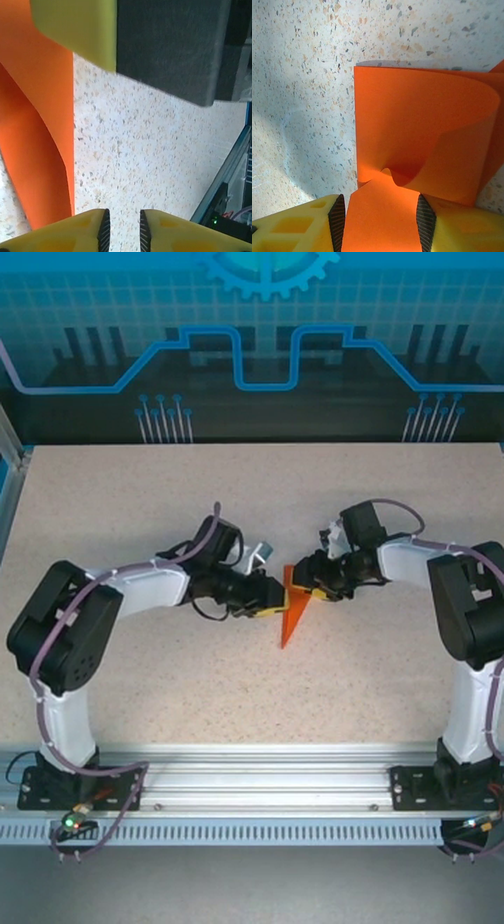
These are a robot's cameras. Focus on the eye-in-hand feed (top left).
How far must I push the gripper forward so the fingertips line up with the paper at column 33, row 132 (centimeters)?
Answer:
about 4.7 cm
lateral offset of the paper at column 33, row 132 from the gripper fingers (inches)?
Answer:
1.8 in to the left
